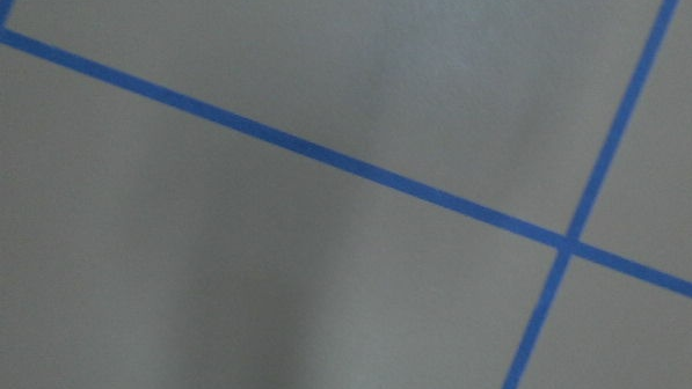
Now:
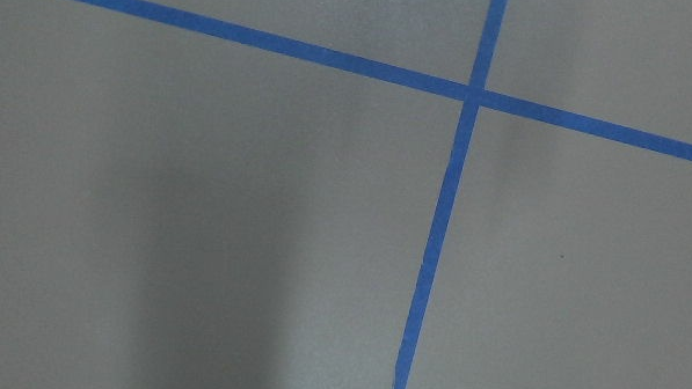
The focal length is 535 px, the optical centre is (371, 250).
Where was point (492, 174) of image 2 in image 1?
[576, 318]
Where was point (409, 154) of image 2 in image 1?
[505, 292]
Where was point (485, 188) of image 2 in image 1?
[568, 329]
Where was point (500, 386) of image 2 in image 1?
out of view
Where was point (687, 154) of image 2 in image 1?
out of view
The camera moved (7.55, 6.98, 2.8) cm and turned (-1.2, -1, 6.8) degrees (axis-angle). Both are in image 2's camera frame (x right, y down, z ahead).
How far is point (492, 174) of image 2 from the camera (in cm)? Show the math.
Same point in image 1: (576, 318)
Lens distortion: small
Without the rotation = (576, 318) rotated by (1.2, 1, -6.8) degrees = (592, 282)
Parallax in y = 282 - 174 = 108 px
Pixels from centre = 282 - 250 = 32 px
Depth = (focal length × move down - pixels from centre × move ahead) / parallax = (535 × 6.98 - 32 × 2.8) / 108 = (3734.3 - 89.6) / 108 = 3644.7 / 108 = 33.7 cm
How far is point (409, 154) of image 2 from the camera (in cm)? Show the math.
Same point in image 1: (505, 292)
Lens distortion: small
Without the rotation = (505, 292) rotated by (1.2, 1, -6.8) degrees = (518, 264)
Parallax in y = 264 - 154 = 110 px
Pixels from centre = 264 - 250 = 14 px
Depth = (focal length × move down - pixels from centre × move ahead) / parallax = (535 × 6.98 - 14 × 2.8) / 110 = (3734.3 - 39.2) / 110 = 3695.1 / 110 = 33.6 cm
